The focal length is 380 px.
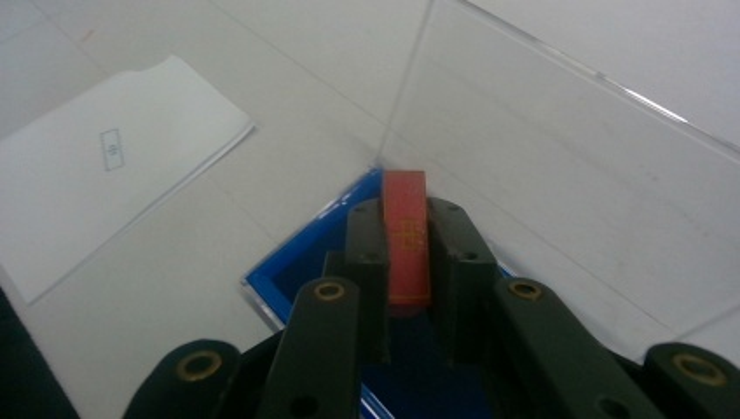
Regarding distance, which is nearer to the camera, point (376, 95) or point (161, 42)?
point (376, 95)

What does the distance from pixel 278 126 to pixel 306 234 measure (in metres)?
0.084

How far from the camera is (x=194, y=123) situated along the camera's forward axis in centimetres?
22.6

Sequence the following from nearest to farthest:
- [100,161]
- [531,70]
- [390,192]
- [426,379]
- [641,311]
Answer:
1. [390,192]
2. [426,379]
3. [641,311]
4. [100,161]
5. [531,70]

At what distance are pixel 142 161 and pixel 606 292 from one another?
251 mm

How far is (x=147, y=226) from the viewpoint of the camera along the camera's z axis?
19.6 cm

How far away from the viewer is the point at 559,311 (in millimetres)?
65

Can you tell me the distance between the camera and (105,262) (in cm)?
18.8

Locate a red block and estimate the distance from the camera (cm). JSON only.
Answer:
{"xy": [405, 236], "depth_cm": 9.5}

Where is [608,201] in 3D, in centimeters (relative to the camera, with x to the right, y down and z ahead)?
(12.3, -0.4, 19.4)

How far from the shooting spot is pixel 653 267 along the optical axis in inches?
7.00

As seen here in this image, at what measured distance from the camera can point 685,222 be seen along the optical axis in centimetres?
18.7

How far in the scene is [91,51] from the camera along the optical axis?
0.261 metres

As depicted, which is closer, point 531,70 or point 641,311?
point 641,311

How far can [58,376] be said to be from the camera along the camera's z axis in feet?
0.540

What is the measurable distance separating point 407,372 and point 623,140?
0.175 metres

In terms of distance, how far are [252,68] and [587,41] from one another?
0.221 metres

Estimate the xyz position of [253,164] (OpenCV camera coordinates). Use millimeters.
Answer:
(-64, -25, 212)
